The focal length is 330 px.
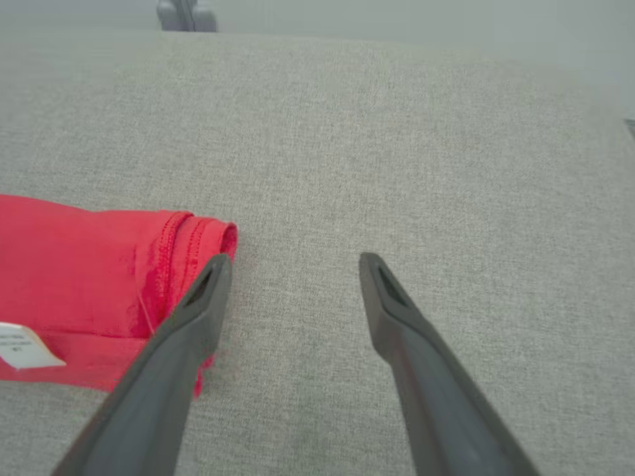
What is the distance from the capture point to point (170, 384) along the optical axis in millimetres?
63

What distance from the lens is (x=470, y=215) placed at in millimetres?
230

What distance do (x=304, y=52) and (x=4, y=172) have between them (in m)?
0.268

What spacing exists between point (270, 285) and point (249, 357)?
42mm

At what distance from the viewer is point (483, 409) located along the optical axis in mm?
62

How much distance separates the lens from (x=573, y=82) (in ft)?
1.063

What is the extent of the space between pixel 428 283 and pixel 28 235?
0.769 ft

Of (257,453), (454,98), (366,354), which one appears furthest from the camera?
(454,98)

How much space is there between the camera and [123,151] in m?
0.226

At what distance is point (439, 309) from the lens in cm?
19.7

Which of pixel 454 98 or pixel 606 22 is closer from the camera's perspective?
pixel 454 98

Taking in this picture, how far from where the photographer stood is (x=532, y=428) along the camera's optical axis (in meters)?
0.173

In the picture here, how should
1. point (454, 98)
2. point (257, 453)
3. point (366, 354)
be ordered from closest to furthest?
1. point (257, 453)
2. point (366, 354)
3. point (454, 98)

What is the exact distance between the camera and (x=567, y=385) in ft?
0.606

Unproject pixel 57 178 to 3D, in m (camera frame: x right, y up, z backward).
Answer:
(-0.185, 0.043, -0.211)

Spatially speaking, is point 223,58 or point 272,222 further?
point 223,58

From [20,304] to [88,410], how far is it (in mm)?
67

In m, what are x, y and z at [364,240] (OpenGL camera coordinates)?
(0.029, -0.002, -0.211)

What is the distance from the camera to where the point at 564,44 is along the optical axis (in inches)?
22.26

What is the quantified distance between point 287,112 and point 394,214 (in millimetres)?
119

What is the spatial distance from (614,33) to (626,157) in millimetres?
443

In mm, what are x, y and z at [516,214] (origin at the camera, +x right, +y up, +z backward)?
(134, 16, -234)

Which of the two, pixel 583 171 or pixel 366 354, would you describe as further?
pixel 583 171
